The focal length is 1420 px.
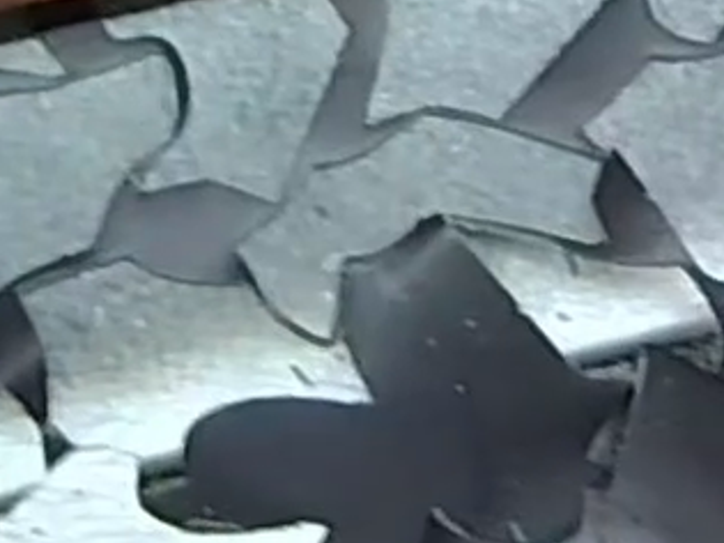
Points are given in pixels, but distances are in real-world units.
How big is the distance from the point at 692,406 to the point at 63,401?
0.226 meters

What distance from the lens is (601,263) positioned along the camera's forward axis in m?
0.513

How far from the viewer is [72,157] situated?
52.2 centimetres

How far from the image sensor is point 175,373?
1.639ft

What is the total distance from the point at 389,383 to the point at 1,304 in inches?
5.41

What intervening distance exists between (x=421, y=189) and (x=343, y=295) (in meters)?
0.050

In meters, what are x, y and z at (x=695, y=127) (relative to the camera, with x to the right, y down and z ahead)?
(0.126, -0.054, 0.533)

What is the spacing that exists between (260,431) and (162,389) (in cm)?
3.7

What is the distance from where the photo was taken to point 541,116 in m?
0.531

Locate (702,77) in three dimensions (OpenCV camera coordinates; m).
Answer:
(0.129, -0.074, 0.538)

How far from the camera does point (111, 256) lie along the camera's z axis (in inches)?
20.18

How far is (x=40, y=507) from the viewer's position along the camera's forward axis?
0.486m

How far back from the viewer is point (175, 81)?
20.93 inches

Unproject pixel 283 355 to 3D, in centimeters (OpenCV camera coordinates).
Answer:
(-2.8, 3.0, 50.2)

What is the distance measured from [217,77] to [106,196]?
0.198ft

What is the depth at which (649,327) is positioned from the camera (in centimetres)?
50.8

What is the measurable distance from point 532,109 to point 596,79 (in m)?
0.028

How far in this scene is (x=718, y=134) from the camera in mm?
533
